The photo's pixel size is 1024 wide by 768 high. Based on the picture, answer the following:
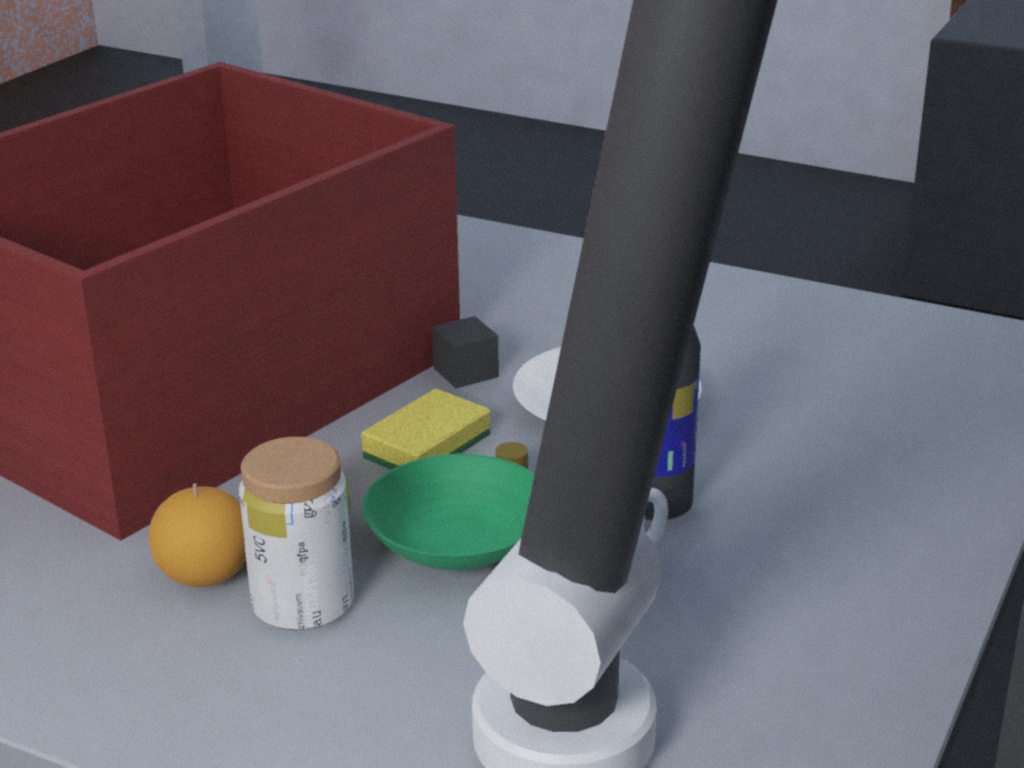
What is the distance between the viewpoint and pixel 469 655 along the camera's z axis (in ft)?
3.658

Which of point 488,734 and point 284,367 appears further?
point 284,367

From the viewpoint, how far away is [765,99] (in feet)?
11.881

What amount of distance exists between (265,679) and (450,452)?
30.4cm

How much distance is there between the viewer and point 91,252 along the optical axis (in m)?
1.508

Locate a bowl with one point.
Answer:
(450, 509)

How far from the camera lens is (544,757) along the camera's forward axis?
0.975m

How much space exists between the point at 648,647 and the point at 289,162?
65.9 centimetres

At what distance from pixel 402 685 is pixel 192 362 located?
32.0 centimetres

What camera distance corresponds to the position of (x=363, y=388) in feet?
4.652

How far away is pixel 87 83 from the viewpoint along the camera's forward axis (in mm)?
4202

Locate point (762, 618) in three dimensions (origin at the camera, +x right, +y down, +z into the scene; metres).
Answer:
(0.177, 0.166, 1.148)

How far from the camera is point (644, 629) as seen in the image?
3.735 ft

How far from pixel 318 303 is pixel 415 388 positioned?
15.1 cm

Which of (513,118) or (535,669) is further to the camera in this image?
(513,118)

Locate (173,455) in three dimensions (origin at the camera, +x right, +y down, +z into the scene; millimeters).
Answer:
(-262, 55, 1259)

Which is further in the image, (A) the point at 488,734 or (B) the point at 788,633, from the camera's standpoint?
(B) the point at 788,633

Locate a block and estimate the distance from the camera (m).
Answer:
(465, 352), 1.436 m

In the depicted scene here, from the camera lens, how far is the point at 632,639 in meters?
1.129
